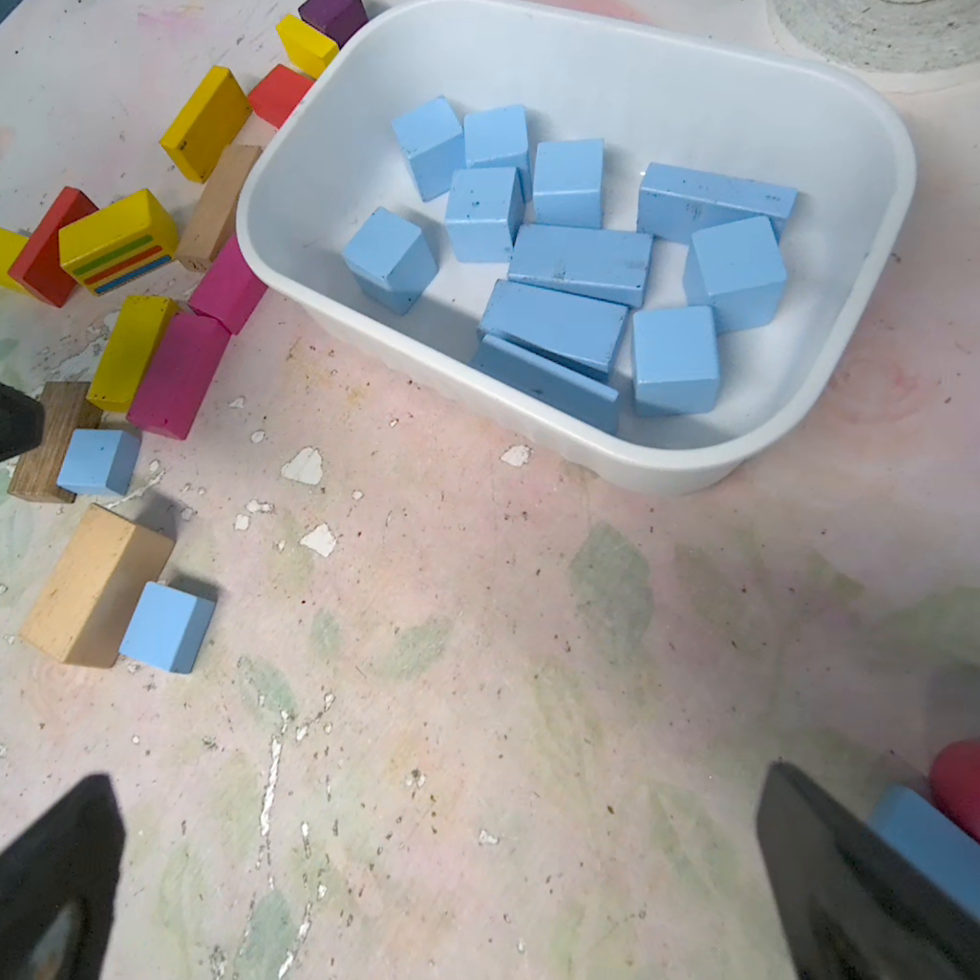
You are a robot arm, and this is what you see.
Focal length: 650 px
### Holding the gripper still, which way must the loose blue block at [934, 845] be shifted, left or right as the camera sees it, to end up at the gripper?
left

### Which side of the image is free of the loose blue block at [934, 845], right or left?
left

